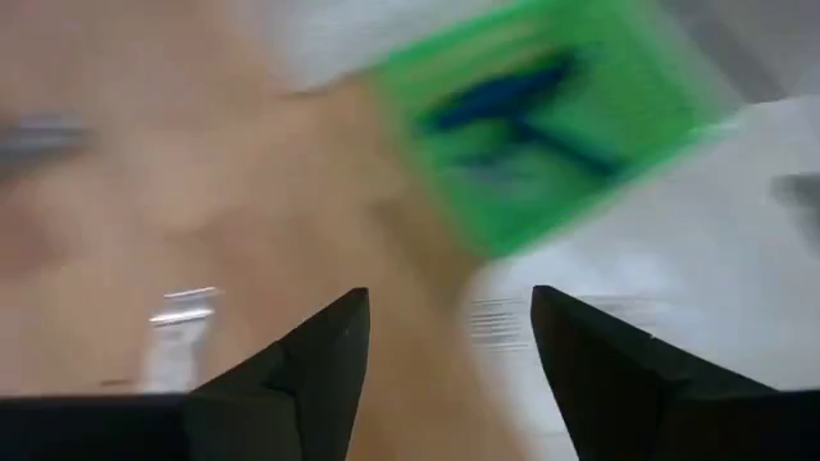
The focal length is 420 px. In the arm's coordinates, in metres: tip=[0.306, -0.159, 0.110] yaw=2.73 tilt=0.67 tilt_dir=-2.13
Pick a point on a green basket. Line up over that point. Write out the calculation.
Green basket: pixel (633, 109)
Going straight down, the gripper lands at: (411, 331)
Gap right in the image ≈ 0.138 m
Gap up in the image ≈ 0.136 m
Image right, in the arm's axes = (cos(yaw), sin(yaw)) = (cos(2.73), sin(2.73)) = (-0.916, 0.400)
Image up, in the arm's axes = (-sin(yaw), cos(yaw)) = (-0.400, -0.916)
Move = gap right × image right + gap up × image up = 0.138 × (-0.916, 0.400) + 0.136 × (-0.400, -0.916) = (-0.181, -0.069) m
Goal = tip + move = (0.306, -0.159) + (-0.181, -0.069) = (0.125, -0.228) m
Distance to move = √((-0.181)² + (-0.069)²) = 0.194 m
Lined up before the move (within 0.02 m)? 0.194 ≥ 0.02, so no
